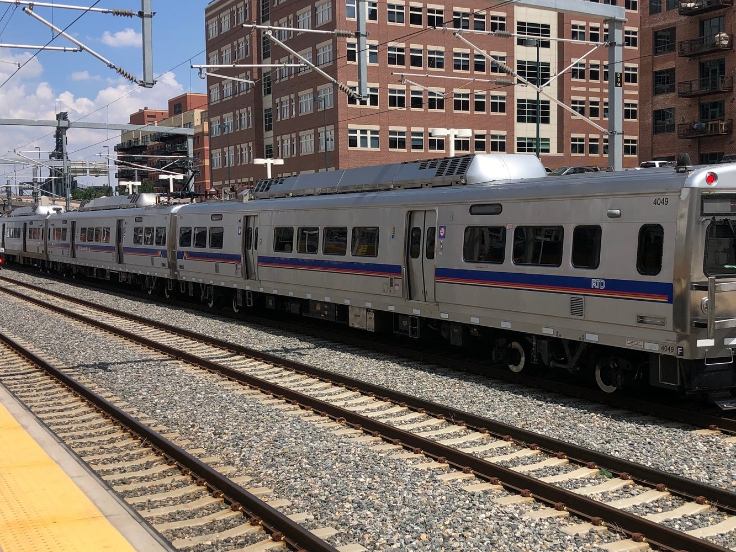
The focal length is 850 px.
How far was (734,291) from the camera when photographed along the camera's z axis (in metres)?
10.2

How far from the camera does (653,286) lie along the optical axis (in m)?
10.4

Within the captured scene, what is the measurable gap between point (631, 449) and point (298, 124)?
56.9m

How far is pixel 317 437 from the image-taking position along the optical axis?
1002cm

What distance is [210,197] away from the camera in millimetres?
28385

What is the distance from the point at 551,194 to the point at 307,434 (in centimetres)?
499

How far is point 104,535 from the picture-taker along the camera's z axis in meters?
6.49

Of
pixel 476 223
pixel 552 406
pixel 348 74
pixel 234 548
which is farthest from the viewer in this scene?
pixel 348 74

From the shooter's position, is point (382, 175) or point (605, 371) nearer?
point (605, 371)

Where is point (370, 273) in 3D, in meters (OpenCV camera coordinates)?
(0.06, -0.05, 17.05)

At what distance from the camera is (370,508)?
7.45 m

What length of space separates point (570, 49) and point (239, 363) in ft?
182

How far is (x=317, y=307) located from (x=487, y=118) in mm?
44655

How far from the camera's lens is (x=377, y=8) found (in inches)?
2254

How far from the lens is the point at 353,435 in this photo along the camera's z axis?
10144 mm

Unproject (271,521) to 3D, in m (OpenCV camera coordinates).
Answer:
(-0.78, 1.99, 7.02)

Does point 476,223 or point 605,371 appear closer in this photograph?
point 605,371

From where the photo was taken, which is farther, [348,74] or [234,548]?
[348,74]

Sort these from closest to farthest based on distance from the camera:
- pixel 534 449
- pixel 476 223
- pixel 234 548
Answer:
1. pixel 234 548
2. pixel 534 449
3. pixel 476 223

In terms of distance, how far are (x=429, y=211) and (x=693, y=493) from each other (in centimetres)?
865

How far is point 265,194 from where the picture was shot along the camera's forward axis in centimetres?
2284

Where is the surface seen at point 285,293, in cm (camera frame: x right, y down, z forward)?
(-198, 43, 2073)

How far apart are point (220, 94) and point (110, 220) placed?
46670 mm
